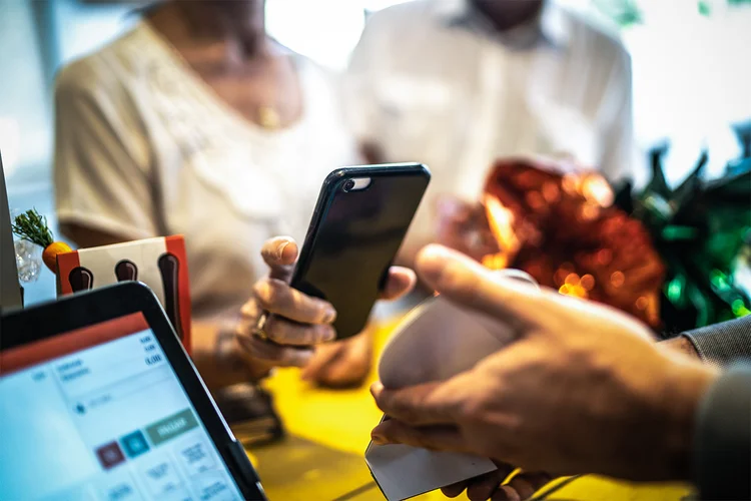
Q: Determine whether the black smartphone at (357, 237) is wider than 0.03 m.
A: Yes.
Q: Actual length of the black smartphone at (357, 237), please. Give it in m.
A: 0.133 m.
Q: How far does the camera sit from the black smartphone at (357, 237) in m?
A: 0.685 m.
